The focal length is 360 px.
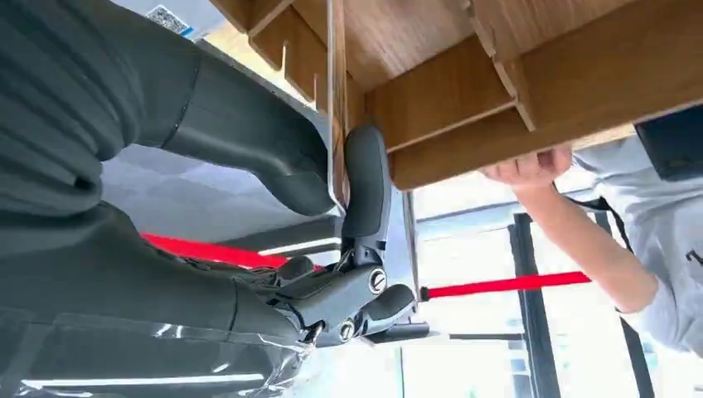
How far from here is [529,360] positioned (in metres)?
2.853

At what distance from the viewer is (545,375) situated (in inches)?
108.41

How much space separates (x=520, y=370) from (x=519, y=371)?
1.1cm

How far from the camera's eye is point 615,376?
2.576 metres

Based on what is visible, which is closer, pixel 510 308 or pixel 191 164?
pixel 191 164

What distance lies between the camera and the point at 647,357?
8.145 ft

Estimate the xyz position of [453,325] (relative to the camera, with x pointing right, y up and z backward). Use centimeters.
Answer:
(94.5, -116.3, -335.5)

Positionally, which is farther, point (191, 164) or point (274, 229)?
point (274, 229)

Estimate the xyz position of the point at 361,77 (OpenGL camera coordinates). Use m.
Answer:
(0.006, 0.084, -0.244)

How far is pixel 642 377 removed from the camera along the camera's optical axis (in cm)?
245.8

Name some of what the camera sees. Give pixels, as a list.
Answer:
- card [334, 84]

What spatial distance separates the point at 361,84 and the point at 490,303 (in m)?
3.385

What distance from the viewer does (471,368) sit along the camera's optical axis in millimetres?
3157

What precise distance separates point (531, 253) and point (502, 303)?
0.516 meters

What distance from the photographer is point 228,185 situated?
8.649ft

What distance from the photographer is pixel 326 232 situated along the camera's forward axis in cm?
329.6

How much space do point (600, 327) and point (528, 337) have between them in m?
0.520
